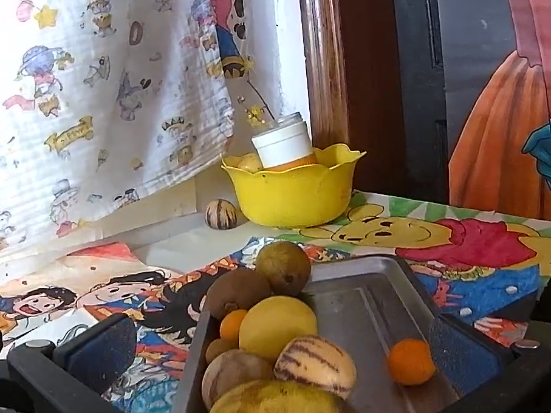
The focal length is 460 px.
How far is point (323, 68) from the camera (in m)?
0.756
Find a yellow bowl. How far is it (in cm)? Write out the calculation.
Location: (306, 196)
Endpoints: (236, 195), (352, 182)
Size in pixels = √((352 − 236)² + (195 − 182)²) = 117 px
Real size ≈ 16.9 cm
Depth = focal length × real size / size in pixels = 460 × 16.9 / 117 = 66.4 cm
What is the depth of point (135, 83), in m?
0.597
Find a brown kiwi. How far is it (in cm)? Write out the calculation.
Location: (239, 289)
Endpoints: (206, 310), (262, 275)
Size in pixels = √((262 − 206)² + (310 − 275)²) = 66 px
Real size ≈ 6.0 cm
Depth = focal length × real size / size in pixels = 460 × 6.0 / 66 = 41.8 cm
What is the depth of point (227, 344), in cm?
32.9
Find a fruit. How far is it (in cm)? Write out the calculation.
Location: (313, 361)
Endpoints: (281, 352), (356, 375)
Size in pixels = √((356 − 281)² + (375 − 352)²) = 78 px
Real size ≈ 4.8 cm
Depth = focal length × real size / size in pixels = 460 × 4.8 / 78 = 28.3 cm
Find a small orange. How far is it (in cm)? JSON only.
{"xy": [410, 363], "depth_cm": 27.8}
